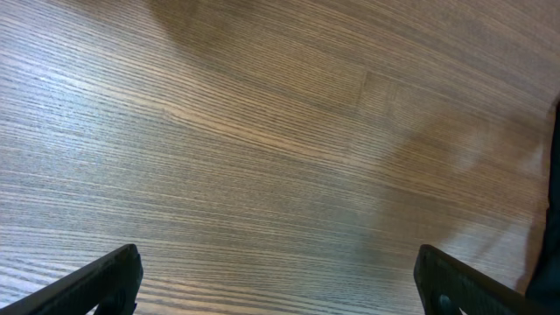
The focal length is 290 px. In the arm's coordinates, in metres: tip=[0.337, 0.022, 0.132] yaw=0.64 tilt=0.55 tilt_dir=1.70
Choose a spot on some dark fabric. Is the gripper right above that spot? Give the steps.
Dark fabric: at (543, 290)
Spot straight below the gripper: (228, 202)
Offset right in the image: about 0.383 m
Offset up in the image: about -0.120 m
Image right, in the arm's axes = (cos(yaw), sin(yaw)) = (cos(0.64), sin(0.64)) = (0.802, 0.597)
Image up, in the arm's axes = (-sin(yaw), cos(yaw)) = (-0.597, 0.802)
Move = offset right * image right + offset up * image up = 0.383 * (0.802, 0.597) + (-0.120) * (-0.597, 0.802) = (0.379, 0.132) m
Goal = tip + move = (0.337, 0.022) + (0.379, 0.132) = (0.716, 0.154) m
Length of the move = sqrt(0.379^2 + 0.132^2) = 0.401 m
Lined up (within 0.02 m)? 0.401 >= 0.02, so no
